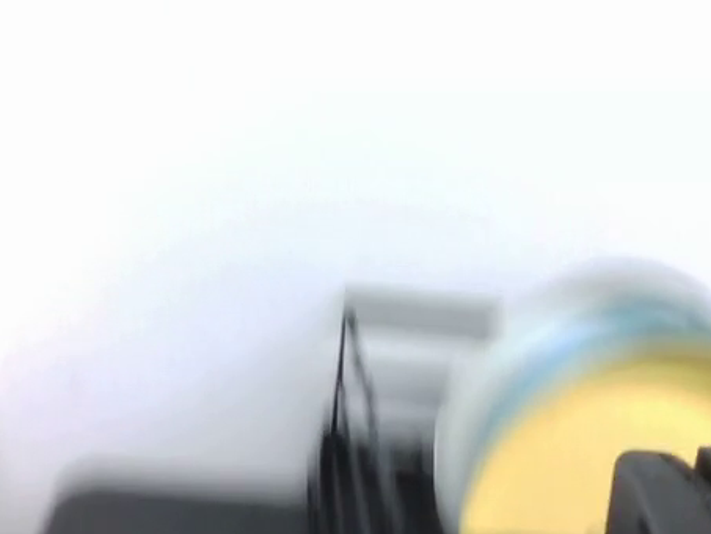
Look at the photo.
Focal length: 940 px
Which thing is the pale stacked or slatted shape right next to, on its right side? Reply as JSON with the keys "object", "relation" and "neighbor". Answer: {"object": "pale slatted shape", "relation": "next to", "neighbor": "round object with a yellow face"}
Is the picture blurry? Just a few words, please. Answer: Yes, very blurry.
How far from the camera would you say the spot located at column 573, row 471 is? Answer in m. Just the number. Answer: 0.51
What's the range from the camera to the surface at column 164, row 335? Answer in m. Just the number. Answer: 0.68
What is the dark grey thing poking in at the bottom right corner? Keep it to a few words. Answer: Probably the gripper's finger.
